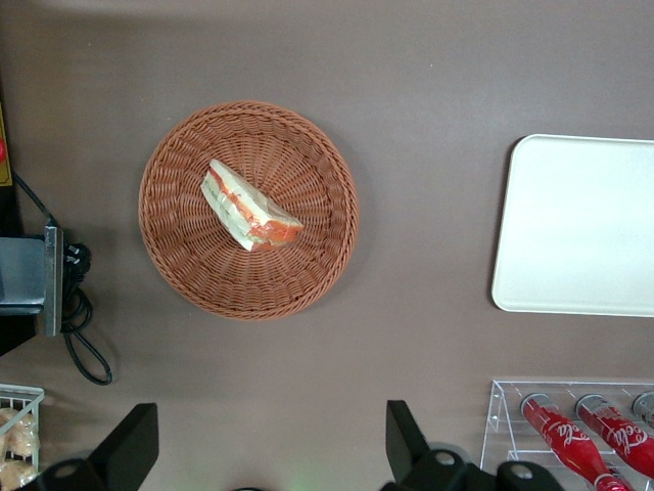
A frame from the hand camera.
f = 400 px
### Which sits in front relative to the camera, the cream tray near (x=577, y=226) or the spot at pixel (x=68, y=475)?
spot at pixel (x=68, y=475)

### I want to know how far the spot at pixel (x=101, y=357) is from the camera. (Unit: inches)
24.8

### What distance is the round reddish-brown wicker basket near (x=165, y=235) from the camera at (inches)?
21.8

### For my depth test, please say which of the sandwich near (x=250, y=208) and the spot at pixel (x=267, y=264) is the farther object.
spot at pixel (x=267, y=264)

